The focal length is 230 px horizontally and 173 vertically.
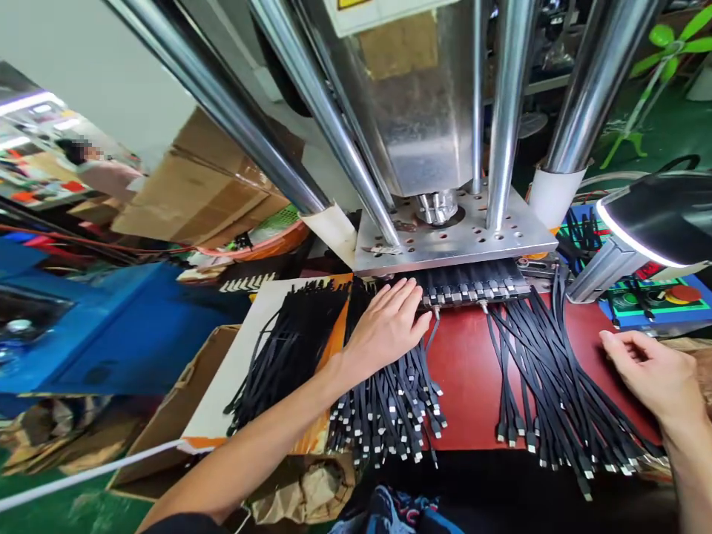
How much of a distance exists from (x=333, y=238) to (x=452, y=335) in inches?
12.33

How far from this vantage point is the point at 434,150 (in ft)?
0.76

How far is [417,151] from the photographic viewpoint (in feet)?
0.77

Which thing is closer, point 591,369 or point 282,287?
point 591,369

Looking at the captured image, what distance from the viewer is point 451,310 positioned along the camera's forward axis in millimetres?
420

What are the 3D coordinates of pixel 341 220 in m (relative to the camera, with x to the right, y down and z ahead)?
(-0.020, -0.106, 0.411)

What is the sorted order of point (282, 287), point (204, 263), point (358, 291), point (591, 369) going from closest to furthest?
point (591, 369) < point (358, 291) < point (282, 287) < point (204, 263)

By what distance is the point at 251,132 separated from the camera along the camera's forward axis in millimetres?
318

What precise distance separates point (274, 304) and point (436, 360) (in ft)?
1.31

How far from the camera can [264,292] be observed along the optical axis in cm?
65.0

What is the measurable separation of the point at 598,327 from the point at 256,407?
54.6 centimetres

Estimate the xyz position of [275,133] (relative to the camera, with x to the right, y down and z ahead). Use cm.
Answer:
(-9.8, -22.6, 32.8)

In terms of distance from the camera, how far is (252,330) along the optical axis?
54.7cm

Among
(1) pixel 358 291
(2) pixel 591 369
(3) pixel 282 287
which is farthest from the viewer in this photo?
(3) pixel 282 287

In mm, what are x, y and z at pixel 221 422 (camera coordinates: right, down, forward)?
(-208, 335, 438)

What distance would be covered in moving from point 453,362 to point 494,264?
0.22 meters

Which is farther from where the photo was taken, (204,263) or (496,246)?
(204,263)

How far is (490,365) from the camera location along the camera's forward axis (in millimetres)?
321

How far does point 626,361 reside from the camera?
0.22 metres

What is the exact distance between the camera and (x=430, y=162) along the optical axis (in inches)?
9.54

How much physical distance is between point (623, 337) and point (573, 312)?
0.328 ft

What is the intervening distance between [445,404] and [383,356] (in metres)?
0.15
